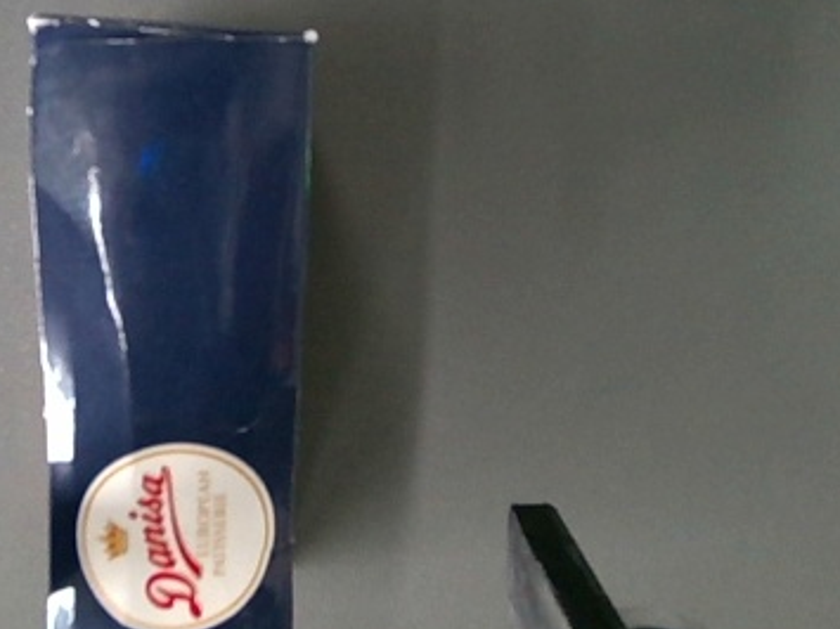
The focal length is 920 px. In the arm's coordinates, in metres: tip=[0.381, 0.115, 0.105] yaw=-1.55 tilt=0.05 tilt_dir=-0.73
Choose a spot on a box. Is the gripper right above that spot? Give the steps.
Box: pixel (171, 320)
Spot straight below the gripper: (232, 507)
Gap right in the image ≈ -0.007 m
Gap up in the image ≈ 0.040 m
Image right, in the arm's axes = (cos(yaw), sin(yaw)) = (cos(-1.55), sin(-1.55)) = (0.021, -1.000)
Image up, in the arm's axes = (-sin(yaw), cos(yaw)) = (1.000, 0.021)
Move = gap right · image right + gap up · image up = -0.007 · (0.021, -1.000) + 0.040 · (1.000, 0.021) = (0.040, 0.008) m
New position = tip + move = (0.381, 0.115) + (0.040, 0.008) = (0.421, 0.123) m
Distance to move = √(0.040² + 0.008²) = 0.041 m
Lined up (within 0.02 m)? 0.041 ≥ 0.02, so no
